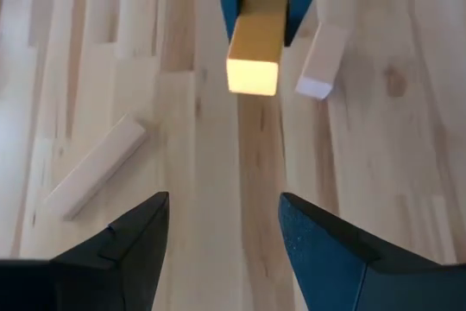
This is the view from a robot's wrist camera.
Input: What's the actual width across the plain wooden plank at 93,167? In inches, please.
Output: 1.3 in
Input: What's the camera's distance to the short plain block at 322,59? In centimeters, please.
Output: 25.3 cm
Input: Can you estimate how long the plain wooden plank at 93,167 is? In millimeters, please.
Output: 138 mm
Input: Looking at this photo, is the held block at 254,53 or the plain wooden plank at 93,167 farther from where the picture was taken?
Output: The plain wooden plank
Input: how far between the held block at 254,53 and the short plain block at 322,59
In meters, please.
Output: 0.131 m
